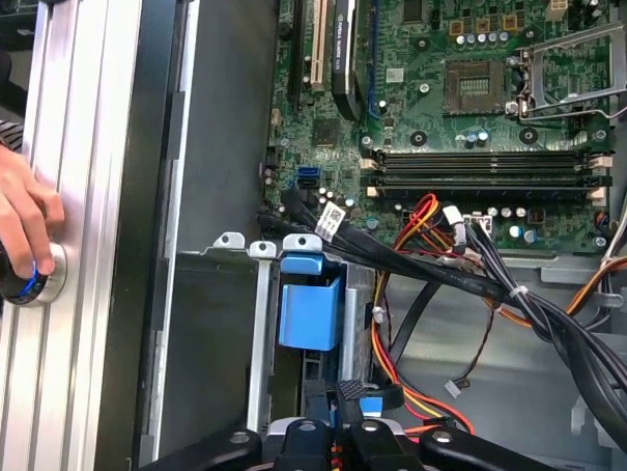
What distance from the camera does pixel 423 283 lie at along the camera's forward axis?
30.9cm

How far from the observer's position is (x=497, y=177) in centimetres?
28.3

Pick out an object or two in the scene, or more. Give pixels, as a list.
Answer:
- light blue connector [375, 405]

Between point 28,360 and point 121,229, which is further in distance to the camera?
point 28,360

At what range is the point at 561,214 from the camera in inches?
11.00

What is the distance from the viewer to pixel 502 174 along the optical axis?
0.282 m

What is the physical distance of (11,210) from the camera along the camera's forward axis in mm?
351

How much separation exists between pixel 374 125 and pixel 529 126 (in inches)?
4.27

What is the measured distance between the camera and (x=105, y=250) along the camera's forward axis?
39.3cm

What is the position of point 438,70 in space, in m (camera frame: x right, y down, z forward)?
(0.094, -0.124, 0.311)

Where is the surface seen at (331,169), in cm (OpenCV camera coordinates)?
(1.4, -5.1, 32.2)

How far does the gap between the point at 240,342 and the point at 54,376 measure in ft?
0.733

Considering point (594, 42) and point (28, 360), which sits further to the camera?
point (28, 360)

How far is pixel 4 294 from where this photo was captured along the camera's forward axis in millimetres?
371

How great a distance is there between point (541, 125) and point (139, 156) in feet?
0.864

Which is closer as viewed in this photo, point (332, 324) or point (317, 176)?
point (332, 324)

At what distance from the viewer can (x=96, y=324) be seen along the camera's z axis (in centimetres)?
38.6

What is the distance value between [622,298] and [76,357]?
44.1 cm
